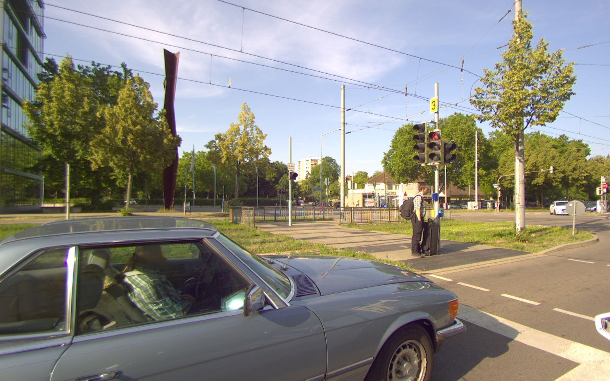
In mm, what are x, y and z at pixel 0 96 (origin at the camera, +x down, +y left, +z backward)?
(-9612, 32070, -32655)

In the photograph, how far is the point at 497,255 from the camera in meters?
7.57

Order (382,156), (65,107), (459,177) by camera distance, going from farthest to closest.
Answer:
1. (382,156)
2. (459,177)
3. (65,107)

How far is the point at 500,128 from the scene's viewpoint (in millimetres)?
9918

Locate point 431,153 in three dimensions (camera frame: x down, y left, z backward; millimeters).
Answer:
(-989, -3284, -8256)

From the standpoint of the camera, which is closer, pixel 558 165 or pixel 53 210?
pixel 53 210

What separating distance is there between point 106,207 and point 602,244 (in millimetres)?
38880

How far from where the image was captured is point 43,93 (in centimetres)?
1207

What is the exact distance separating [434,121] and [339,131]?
43.7 ft

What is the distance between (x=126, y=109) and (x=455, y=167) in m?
48.8

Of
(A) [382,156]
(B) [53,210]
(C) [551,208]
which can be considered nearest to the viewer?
(B) [53,210]

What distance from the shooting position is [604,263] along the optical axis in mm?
6886

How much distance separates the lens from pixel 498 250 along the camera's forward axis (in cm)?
828

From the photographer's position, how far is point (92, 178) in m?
33.0

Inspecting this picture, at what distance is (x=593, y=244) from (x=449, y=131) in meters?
47.0

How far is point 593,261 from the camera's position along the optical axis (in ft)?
23.5

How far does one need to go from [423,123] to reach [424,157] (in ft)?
2.98

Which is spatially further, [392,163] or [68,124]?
[392,163]

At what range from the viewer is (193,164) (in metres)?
60.9

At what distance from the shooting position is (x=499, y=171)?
53.9 m

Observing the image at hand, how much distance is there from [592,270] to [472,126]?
199ft

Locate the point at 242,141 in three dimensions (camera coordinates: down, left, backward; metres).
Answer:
(-4.70, 6.16, -29.62)

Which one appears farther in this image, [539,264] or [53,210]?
[53,210]
